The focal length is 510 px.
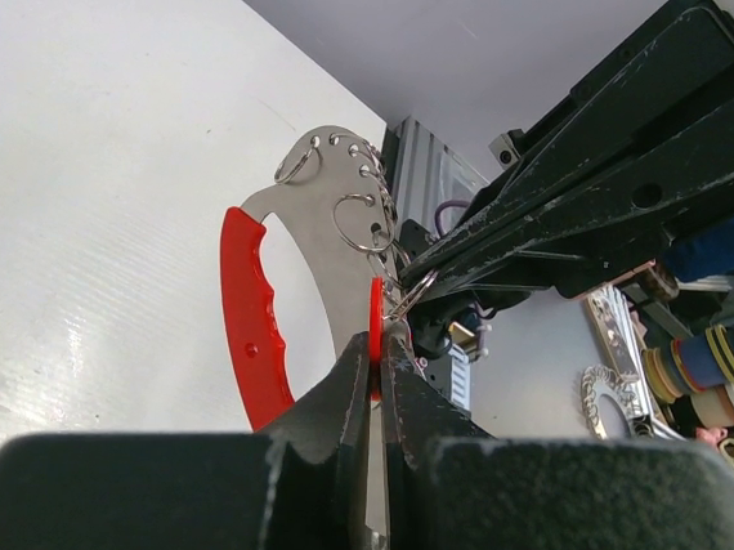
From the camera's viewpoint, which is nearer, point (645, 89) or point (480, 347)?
point (645, 89)

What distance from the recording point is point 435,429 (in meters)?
0.08

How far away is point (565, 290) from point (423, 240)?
0.37m

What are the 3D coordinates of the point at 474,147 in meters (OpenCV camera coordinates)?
(0.160, -0.189, 0.750)

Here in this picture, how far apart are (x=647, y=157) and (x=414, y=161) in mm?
523

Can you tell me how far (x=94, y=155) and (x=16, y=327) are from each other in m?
0.14

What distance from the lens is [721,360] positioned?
219.6 cm

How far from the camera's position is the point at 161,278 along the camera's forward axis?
358 millimetres

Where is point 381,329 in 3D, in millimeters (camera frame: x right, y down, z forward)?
(4, 16, 145)

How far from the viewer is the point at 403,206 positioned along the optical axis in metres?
0.60

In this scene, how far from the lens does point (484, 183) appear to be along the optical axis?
783mm

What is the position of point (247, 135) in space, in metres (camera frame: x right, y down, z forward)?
(-0.112, -0.131, 0.481)

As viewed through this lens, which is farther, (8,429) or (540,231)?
(8,429)

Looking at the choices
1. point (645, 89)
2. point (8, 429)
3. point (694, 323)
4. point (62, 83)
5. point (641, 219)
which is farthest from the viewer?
point (694, 323)

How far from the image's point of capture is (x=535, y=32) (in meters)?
0.62

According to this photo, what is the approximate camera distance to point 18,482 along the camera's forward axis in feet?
0.11

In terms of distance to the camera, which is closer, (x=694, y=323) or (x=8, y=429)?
(x=8, y=429)

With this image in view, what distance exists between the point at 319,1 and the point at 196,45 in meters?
0.20

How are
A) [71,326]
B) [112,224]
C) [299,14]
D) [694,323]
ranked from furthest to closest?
1. [694,323]
2. [299,14]
3. [112,224]
4. [71,326]

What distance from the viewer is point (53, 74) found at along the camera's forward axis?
1.225 ft

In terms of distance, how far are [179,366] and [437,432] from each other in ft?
0.97

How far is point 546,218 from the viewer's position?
0.537 ft

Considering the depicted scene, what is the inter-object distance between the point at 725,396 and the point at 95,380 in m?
2.78
